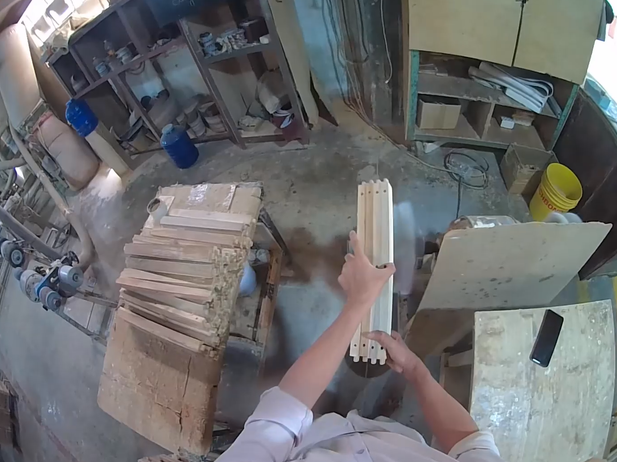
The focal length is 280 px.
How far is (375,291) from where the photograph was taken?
1.710 ft

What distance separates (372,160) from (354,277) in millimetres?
1599

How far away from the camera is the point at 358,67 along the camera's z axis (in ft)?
6.41

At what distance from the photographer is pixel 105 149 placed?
236.5cm

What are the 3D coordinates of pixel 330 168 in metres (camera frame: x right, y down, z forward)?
(0.162, -0.470, 2.030)

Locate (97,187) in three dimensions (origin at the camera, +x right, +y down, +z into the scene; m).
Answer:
(-2.624, -0.520, 2.643)

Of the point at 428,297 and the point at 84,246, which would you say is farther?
the point at 84,246

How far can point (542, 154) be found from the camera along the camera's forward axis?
4.916 ft

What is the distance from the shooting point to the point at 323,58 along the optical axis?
197.6 cm

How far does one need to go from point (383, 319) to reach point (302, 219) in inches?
52.40

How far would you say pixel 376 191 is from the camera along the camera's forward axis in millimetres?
659

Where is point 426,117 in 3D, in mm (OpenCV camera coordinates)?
(821, -798, 1680)

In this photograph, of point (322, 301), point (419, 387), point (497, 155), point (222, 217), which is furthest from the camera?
point (497, 155)

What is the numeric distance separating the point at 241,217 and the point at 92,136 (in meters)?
2.56

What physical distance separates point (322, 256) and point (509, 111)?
1.91 meters

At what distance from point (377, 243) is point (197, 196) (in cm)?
85.2

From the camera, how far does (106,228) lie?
2.24 metres

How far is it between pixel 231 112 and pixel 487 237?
2020 mm

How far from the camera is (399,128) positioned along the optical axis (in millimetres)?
2039

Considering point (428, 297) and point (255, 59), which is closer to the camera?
point (428, 297)

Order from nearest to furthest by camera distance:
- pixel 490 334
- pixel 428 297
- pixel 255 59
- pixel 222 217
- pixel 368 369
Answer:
pixel 490 334, pixel 428 297, pixel 222 217, pixel 368 369, pixel 255 59

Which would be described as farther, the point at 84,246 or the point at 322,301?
the point at 84,246

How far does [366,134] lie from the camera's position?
212.9 centimetres
